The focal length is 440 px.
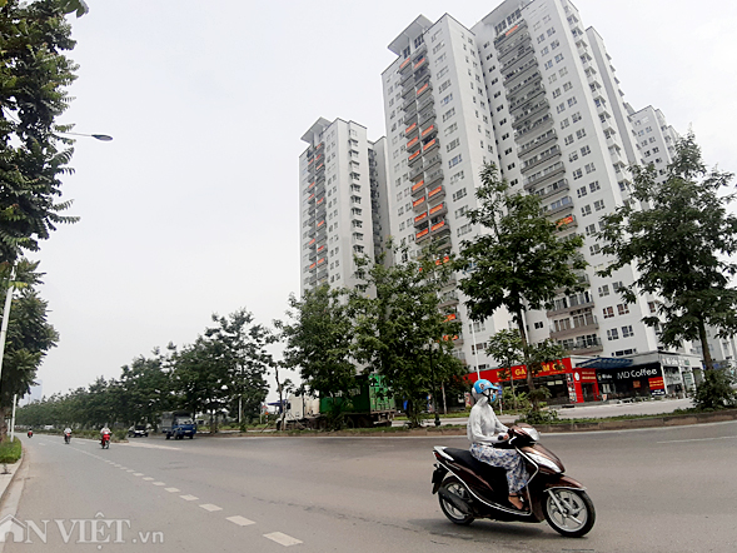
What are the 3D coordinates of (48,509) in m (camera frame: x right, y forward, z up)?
(-6.18, 8.50, -4.51)

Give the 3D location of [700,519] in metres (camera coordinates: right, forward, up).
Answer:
(3.51, 4.59, -2.57)

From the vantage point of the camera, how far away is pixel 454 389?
41968mm

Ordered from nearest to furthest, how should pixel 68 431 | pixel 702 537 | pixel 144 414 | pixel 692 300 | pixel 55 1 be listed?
1. pixel 702 537
2. pixel 55 1
3. pixel 692 300
4. pixel 68 431
5. pixel 144 414

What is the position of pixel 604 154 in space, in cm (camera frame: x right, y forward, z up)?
(2944, 5408, 1517)

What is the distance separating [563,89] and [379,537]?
67505 mm

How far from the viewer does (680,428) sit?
43.0ft

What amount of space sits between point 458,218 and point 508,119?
19.0 meters

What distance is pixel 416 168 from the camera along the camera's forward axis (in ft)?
232

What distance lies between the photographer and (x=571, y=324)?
5390 cm

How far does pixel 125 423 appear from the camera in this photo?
229ft

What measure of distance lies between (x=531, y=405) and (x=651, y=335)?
38.1 m

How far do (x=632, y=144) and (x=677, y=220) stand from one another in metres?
62.1

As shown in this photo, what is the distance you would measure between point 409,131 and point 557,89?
74.5 ft

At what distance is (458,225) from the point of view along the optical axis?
202ft

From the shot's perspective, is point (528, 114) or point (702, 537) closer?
point (702, 537)

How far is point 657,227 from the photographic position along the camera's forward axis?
1615cm

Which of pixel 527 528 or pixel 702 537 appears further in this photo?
pixel 527 528

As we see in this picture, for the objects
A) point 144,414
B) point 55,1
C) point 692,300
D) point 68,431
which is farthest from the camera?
point 144,414

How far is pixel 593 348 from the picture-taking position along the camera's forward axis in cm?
5055

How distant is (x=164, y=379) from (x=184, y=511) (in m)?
54.3

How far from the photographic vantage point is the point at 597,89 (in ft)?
197

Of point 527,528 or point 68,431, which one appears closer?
point 527,528
